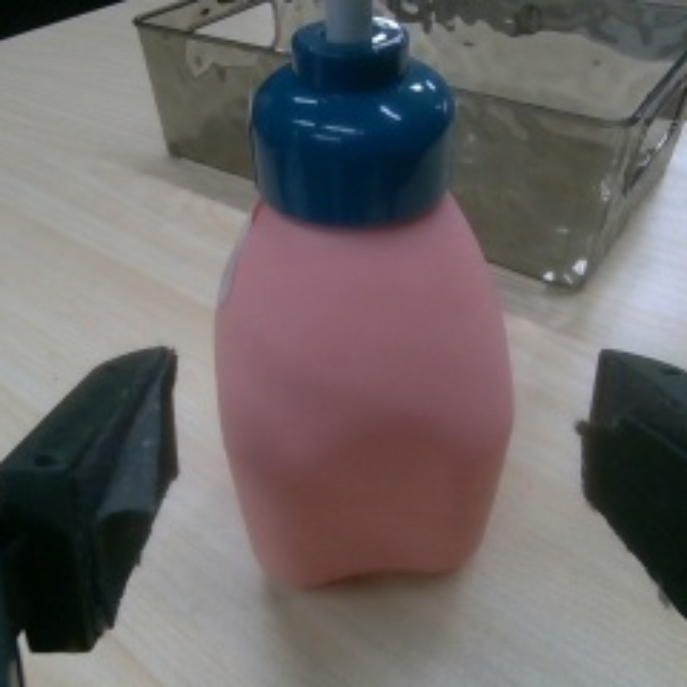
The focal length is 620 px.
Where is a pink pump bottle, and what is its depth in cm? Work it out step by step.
Location: (362, 350)
Edge pixels: (220, 305), (487, 277)
Apparent size = √((487 − 220)² + (305 − 277)²) = 268 px
Actual size ≈ 5.5 cm
Depth = focal length × actual size / apparent size = 620 × 5.5 / 268 = 12.7 cm
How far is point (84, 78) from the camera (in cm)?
48.5
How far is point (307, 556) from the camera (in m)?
0.163
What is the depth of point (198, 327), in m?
0.266
